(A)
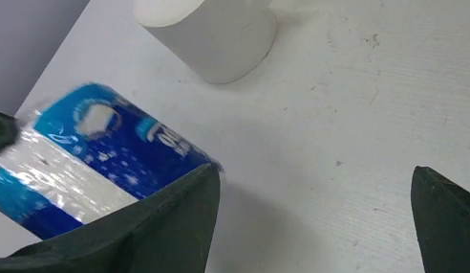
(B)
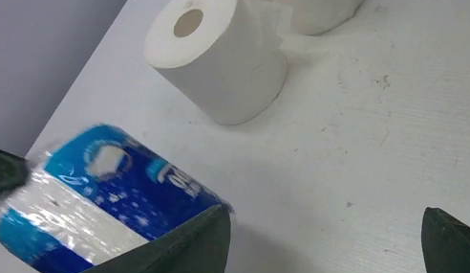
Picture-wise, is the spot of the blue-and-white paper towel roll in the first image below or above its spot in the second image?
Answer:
above
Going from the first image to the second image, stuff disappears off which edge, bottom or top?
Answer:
bottom
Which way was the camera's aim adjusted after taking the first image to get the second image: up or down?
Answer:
up
